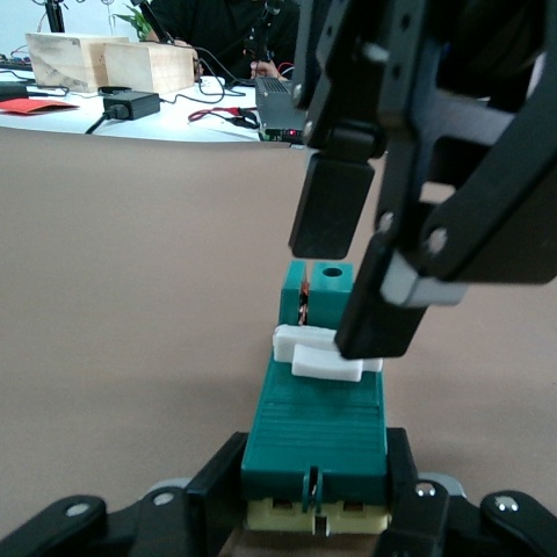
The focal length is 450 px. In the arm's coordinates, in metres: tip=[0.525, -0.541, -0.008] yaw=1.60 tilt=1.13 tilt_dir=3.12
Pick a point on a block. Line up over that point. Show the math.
Block: at (320, 419)
Spot straight below the gripper: (317, 453)
Gap right in the picture ≈ 0.000 m
Gap up in the picture ≈ -0.012 m (measured in the arm's xy plane; from this camera angle, the point appears above the landing spot)
Picture right, in the arm's axes = (cos(yaw), sin(yaw)) = (cos(1.60), sin(1.60)) = (-0.029, 1.000)
Picture up, in the arm's axes = (-sin(yaw), cos(yaw)) = (-1.000, -0.029)
Move = gap right × picture right + gap up × picture up = 0.000 × (-0.029, 1.000) + (-0.012) × (-1.000, -0.029) = (0.012, 0.000) m
Goal = tip + move = (0.525, -0.541) + (0.012, 0.000) = (0.537, -0.541) m
Length of the move = √(0.012² + 0.000²) = 0.012 m
Lined up already (within 0.02 m)? 0.012 < 0.02, so yes
